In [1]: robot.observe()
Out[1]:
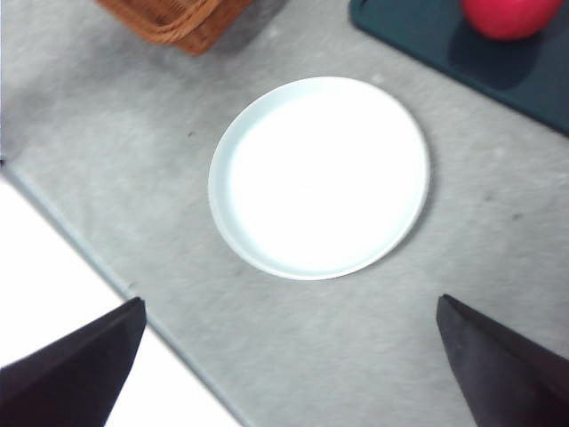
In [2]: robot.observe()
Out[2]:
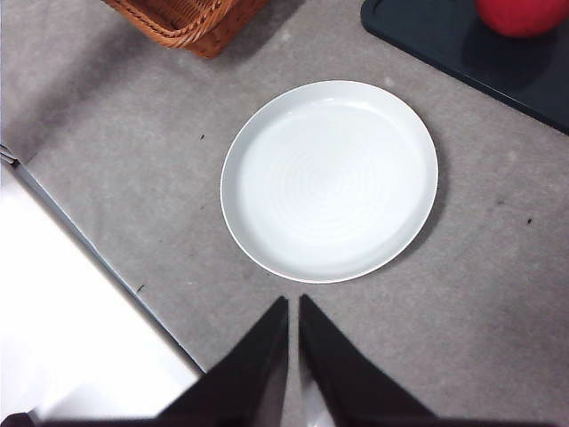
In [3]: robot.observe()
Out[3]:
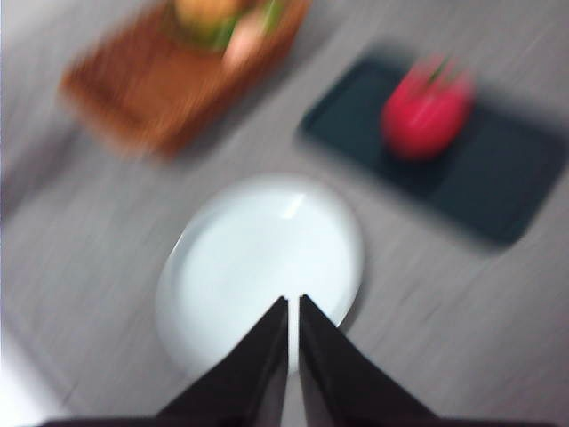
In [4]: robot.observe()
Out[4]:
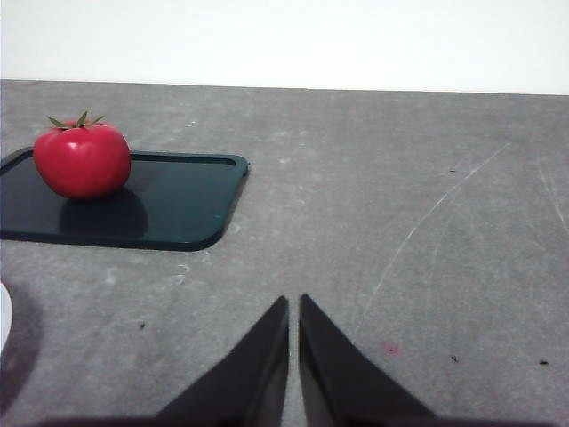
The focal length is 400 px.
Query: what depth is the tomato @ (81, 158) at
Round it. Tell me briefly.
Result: The distance from the camera to the tomato @ (81, 158) is 34cm.
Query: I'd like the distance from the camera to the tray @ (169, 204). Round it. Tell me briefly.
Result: The tray @ (169, 204) sits 38cm from the camera.
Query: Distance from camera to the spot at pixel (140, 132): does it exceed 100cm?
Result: no
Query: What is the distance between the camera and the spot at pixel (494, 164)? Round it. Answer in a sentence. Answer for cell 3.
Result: The distance from the camera to the spot at pixel (494, 164) comes out to 42cm.
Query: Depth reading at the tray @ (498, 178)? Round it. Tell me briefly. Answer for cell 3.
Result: Looking through the camera, the tray @ (498, 178) is about 41cm away.
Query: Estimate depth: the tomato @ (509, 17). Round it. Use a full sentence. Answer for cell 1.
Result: The estimated depth of the tomato @ (509, 17) from the camera is 31cm.
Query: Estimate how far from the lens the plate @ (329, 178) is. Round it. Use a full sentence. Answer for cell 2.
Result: Relative to the camera, the plate @ (329, 178) sits at a depth of 35cm.
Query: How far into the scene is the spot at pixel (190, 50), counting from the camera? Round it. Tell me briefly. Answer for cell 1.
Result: The depth of the spot at pixel (190, 50) is 42cm.
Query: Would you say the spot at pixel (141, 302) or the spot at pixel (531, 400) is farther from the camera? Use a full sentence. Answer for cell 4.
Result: Of the spot at pixel (141, 302) and the spot at pixel (531, 400), the one sitting further away is the spot at pixel (141, 302).
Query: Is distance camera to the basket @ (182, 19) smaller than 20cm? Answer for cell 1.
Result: no
